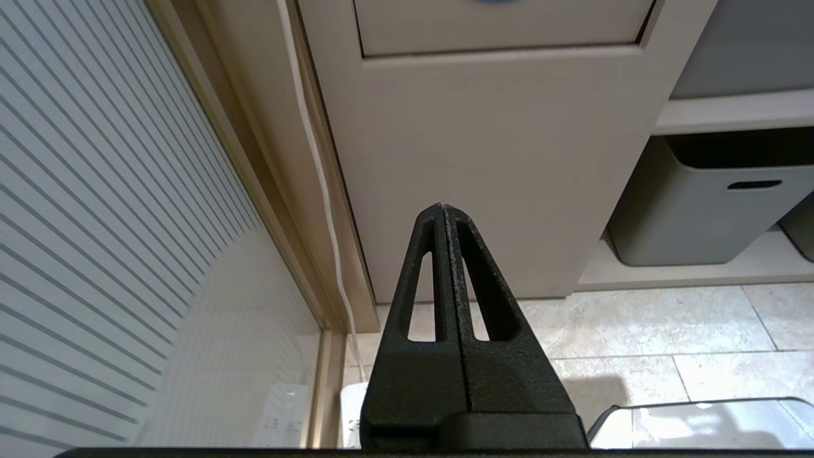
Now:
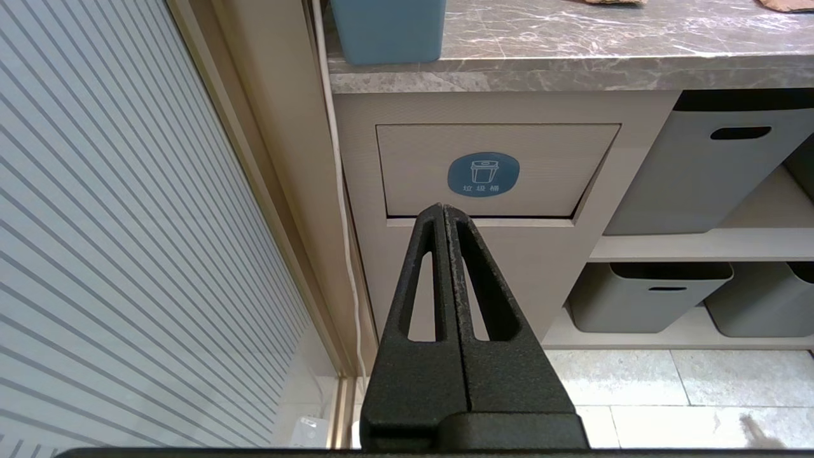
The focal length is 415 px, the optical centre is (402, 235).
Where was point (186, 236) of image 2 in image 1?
out of view
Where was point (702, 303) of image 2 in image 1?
[779, 223]
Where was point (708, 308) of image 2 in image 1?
[787, 231]
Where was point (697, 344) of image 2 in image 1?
[780, 275]
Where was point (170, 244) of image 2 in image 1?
out of view
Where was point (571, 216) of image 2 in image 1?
[637, 41]
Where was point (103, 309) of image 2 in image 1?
out of view
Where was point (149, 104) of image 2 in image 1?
out of view
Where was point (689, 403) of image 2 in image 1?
[776, 348]
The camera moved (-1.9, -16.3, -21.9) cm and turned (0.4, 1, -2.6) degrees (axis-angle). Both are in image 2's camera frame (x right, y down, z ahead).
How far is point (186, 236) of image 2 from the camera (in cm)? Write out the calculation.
Match in image 1: out of view, so can't triangulate
Depth by eye ≈ 34.7 cm
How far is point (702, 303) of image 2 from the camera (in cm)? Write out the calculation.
Match in image 1: (779, 223)
Lens distortion: too large to triangulate
Depth by eye ≈ 113.0 cm
